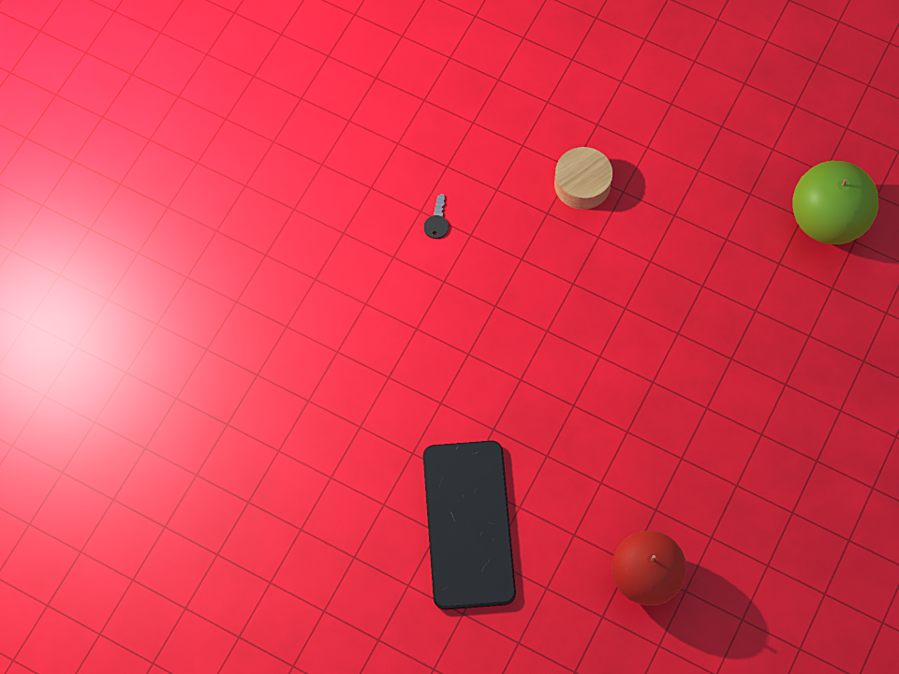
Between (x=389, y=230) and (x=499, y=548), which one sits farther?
(x=389, y=230)

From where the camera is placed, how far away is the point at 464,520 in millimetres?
1449

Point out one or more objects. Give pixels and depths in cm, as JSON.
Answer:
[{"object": "phone", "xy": [468, 525], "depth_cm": 144.7}]

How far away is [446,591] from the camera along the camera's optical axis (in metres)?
1.426

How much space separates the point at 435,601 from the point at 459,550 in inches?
1.90

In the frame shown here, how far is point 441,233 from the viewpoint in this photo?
155.6cm

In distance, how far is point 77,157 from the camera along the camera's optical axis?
5.227 feet

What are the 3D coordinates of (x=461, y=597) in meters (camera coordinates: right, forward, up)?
(0.010, 1.424, -0.223)

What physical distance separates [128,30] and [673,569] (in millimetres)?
752

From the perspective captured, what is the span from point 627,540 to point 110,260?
1.790 ft

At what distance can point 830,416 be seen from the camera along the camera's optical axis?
1489mm

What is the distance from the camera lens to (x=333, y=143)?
1596mm

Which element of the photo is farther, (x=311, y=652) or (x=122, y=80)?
(x=122, y=80)

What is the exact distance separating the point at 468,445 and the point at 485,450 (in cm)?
1.6

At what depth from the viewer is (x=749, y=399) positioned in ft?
4.908

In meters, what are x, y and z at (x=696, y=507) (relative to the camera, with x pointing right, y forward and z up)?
(0.216, 1.460, -0.150)

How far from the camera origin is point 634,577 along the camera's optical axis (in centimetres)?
138.4

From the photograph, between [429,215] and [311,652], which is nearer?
[311,652]
